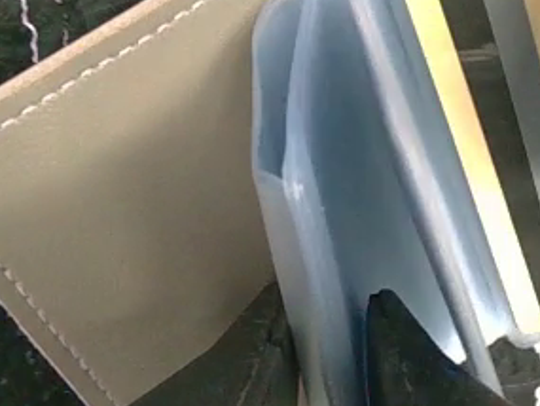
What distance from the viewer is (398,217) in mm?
147

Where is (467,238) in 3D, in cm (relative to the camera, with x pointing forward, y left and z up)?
(15.0, -3.7, -0.7)

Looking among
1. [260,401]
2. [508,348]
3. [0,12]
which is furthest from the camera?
[508,348]

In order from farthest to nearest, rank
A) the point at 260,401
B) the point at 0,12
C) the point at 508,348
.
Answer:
1. the point at 508,348
2. the point at 0,12
3. the point at 260,401

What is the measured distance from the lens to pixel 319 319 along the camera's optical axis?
120 millimetres

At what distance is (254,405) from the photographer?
9.3 cm

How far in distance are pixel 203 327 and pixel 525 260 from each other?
0.061m

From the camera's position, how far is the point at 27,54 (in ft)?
0.394

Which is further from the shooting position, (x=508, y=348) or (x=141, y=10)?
(x=508, y=348)

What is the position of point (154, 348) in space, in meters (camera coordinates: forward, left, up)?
(0.142, 0.019, -0.025)

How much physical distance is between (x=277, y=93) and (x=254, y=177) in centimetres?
1.7

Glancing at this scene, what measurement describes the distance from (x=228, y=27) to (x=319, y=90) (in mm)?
17

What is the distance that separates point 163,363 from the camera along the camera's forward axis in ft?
0.475

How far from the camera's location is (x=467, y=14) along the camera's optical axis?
12.6 cm

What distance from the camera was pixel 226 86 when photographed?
0.129 metres

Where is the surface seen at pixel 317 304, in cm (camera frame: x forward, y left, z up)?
(12.0, -0.7, -1.5)

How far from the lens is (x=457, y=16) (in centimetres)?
12.7

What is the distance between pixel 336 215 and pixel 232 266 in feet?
0.067

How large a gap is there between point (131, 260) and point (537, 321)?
3.19 inches

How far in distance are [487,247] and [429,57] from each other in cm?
4.1

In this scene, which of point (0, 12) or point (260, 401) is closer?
point (260, 401)

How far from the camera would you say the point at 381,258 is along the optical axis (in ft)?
0.473
